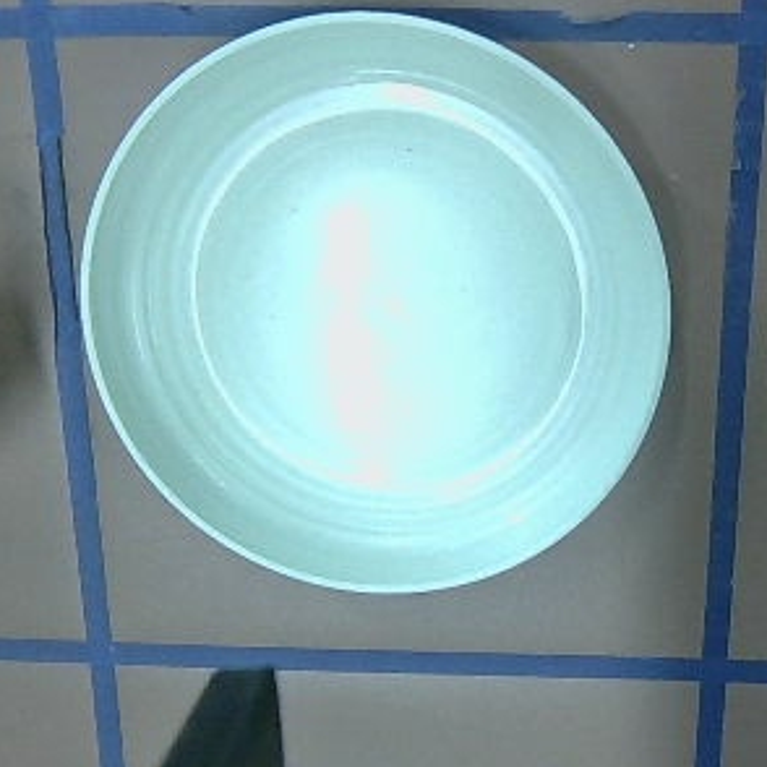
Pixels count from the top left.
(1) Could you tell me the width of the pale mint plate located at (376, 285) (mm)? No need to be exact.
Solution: Around 195 millimetres.
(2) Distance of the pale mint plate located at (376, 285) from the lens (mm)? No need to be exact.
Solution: Around 422 millimetres.
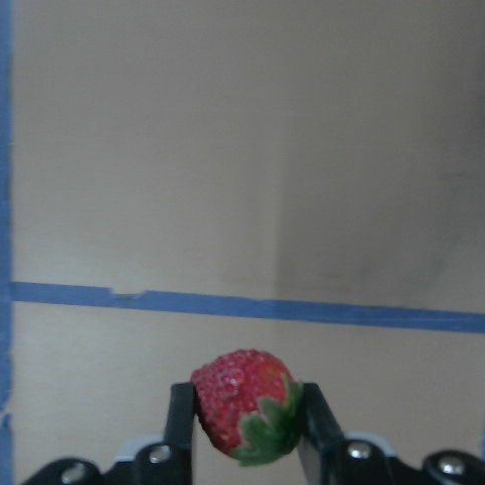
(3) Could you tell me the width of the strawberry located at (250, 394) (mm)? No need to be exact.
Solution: Around 31 millimetres.
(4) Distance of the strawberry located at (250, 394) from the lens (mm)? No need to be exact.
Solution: Around 134 millimetres.
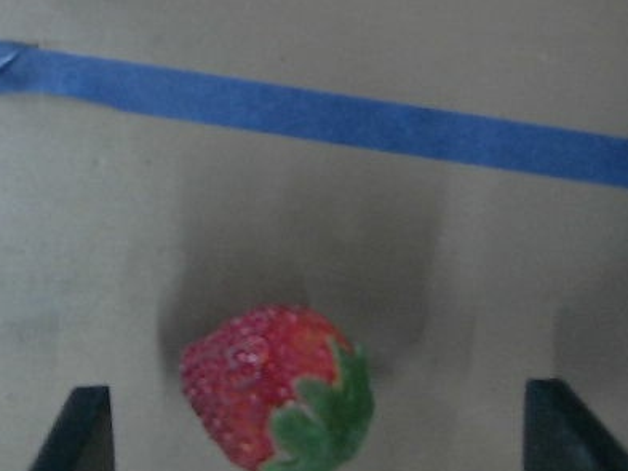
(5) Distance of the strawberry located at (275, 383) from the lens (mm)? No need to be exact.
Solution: Around 132 millimetres.
